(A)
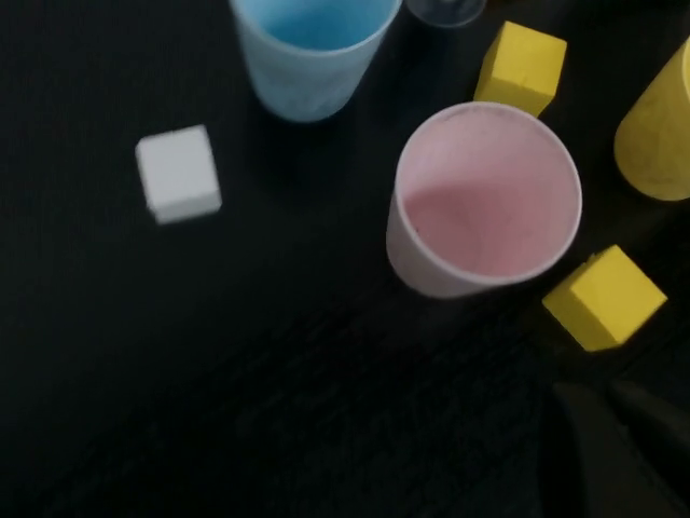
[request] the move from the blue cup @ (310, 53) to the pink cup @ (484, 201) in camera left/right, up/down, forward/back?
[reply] 9.3 centimetres right, 5.8 centimetres down, 7.5 centimetres forward
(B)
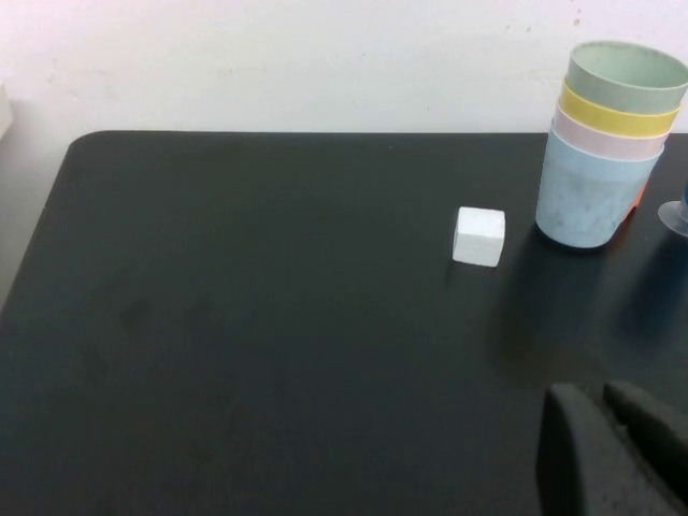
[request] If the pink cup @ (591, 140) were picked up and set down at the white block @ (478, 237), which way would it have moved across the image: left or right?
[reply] left
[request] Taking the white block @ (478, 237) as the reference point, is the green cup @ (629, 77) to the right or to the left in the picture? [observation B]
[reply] right
